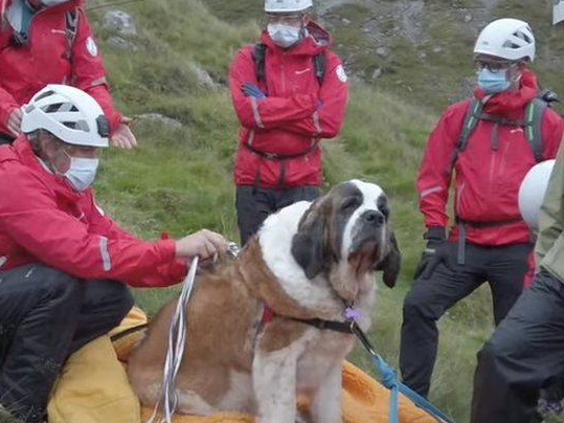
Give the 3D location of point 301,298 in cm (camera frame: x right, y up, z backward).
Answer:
(11, -47, -535)

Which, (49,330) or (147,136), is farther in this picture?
(147,136)

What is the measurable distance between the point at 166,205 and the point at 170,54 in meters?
6.88

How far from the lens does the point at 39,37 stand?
22.5ft

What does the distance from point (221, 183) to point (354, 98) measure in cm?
878

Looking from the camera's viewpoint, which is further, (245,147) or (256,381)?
(245,147)

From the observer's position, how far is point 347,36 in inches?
1799

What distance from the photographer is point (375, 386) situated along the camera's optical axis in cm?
623

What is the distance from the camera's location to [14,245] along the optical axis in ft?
18.0

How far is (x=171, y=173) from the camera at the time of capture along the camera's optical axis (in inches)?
494

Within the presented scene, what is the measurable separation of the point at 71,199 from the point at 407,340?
2.63 m

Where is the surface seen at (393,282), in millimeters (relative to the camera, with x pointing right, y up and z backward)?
(652, -411, -5800)

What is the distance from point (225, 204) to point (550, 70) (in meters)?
32.2

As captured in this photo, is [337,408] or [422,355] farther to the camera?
[422,355]

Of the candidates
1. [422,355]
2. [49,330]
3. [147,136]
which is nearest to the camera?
[49,330]

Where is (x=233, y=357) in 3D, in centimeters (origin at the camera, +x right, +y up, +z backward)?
(-27, -81, -551)

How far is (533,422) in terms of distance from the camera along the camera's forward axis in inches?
205

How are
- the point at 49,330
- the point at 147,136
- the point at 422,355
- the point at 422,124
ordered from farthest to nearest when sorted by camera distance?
1. the point at 422,124
2. the point at 147,136
3. the point at 422,355
4. the point at 49,330

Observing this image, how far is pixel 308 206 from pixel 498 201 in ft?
5.55

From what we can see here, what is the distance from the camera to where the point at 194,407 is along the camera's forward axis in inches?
219

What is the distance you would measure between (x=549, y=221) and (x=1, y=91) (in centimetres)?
364

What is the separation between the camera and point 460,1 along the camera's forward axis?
49.7 metres

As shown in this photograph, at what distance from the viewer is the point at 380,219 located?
5.43 metres
